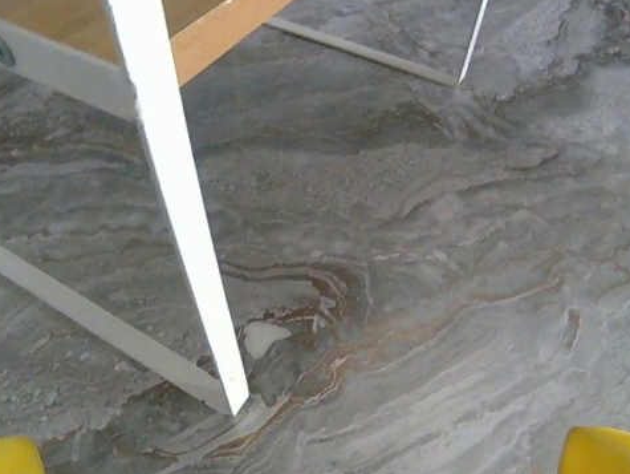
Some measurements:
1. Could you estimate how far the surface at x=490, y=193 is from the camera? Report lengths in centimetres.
~31.3 cm
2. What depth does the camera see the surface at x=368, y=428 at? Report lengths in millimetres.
~216 mm
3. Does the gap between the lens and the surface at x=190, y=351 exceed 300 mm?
nope
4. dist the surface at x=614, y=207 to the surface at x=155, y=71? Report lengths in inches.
~11.5 in
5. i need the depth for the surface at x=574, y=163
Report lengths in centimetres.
~33.4 cm
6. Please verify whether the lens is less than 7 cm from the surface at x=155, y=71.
nope
